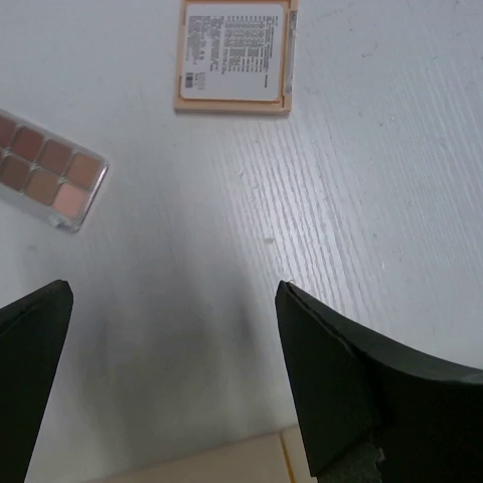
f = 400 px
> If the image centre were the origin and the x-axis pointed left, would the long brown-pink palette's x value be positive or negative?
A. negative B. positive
B
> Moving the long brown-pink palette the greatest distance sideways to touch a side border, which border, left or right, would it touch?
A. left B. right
B
